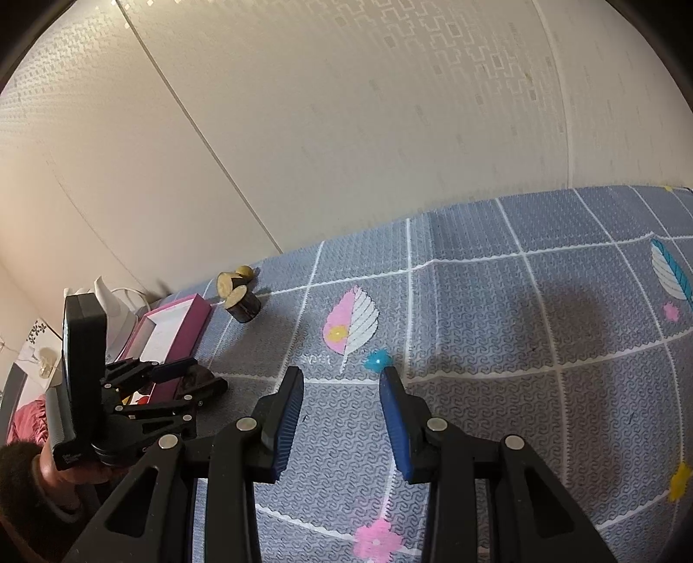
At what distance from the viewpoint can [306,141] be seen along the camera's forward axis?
0.242 m

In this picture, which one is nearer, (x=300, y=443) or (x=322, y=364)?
(x=300, y=443)

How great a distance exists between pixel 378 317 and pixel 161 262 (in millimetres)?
434

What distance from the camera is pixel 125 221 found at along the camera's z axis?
0.350 metres

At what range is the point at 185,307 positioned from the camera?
353 millimetres

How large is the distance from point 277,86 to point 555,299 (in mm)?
308

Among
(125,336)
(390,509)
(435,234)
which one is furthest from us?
(125,336)

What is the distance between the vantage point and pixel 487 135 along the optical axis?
0.199 metres

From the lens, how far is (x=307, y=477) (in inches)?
5.78

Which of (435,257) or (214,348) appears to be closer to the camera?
(435,257)

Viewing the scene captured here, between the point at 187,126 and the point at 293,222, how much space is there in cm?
19.1

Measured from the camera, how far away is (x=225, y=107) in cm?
21.3

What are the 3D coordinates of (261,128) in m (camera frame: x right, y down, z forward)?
(-0.085, -0.185, 0.233)

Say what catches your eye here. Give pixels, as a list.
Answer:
- tray (182, 323)

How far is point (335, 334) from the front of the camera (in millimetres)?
220

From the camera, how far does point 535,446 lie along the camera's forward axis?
10.1 cm

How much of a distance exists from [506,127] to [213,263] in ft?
1.466

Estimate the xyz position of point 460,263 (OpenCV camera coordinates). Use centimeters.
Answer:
(10.1, -3.2, 21.0)
